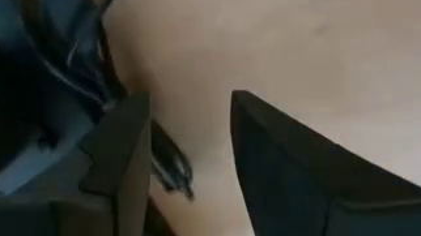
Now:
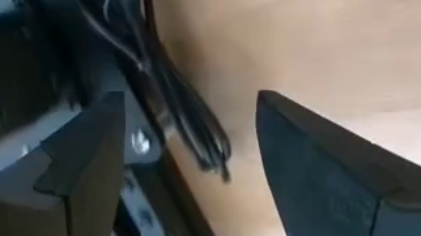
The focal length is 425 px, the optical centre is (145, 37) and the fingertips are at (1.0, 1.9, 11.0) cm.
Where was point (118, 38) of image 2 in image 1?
[81, 86]
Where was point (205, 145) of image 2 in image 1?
[168, 170]
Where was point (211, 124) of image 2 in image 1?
[172, 150]
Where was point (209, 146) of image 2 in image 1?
[172, 171]
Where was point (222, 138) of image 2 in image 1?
[184, 162]
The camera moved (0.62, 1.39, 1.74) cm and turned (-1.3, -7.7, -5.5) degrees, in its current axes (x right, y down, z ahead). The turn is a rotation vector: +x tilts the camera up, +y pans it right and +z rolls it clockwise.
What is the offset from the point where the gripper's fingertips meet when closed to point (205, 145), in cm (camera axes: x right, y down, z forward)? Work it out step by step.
Same point in image 1: (168, 170)
Lens distortion: small
With the camera's turn undone = (168, 170) rotated by (1.3, 7.7, 5.5) degrees = (213, 166)
Parallax in y = 166 - 145 = 21 px
Pixels from centre = 166 - 37 = 129 px
Depth = (focal length × move down - pixels from centre × move ahead) / parallax = (425 × 1.39 - 129 × 1.74) / 21 = (590.75 - 224.46) / 21 = 366.29 / 21 = 17.4 cm
Right of the camera = (x - centre x) × depth / focal length = (205 - 145) × 17.4 / 425 = 2.5 cm
Down from the camera = (y - centre y) × depth / focal length = (145 - 37) × 17.4 / 425 = 4.4 cm
Offset = (right, down, depth) - fingertips = (2.5, 4.4, 17.4) - (1.0, 1.9, 11.0) = (1.5, 2.5, 6.4) cm
Is that point where the fingertips would close? no
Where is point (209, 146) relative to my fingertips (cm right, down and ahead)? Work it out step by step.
Same point in image 1: (172, 171)
Lens distortion: small
With the camera's turn undone = (172, 171) rotated by (1.3, 7.7, 5.5) degrees = (217, 167)
Parallax in y = 167 - 146 = 21 px
Pixels from centre = 167 - 37 = 130 px
Depth = (focal length × move down - pixels from centre × move ahead) / parallax = (425 × 1.39 - 130 × 1.74) / 21 = (590.75 - 226.2) / 21 = 364.55 / 21 = 17.4 cm
Right of the camera = (x - centre x) × depth / focal length = (209 - 145) × 17.4 / 425 = 2.6 cm
Down from the camera = (y - centre y) × depth / focal length = (146 - 37) × 17.4 / 425 = 4.5 cm
Offset = (right, down, depth) - fingertips = (2.6, 4.5, 17.4) - (1.0, 1.9, 11.0) = (1.6, 2.6, 6.4) cm
Is that point where the fingertips would close? no
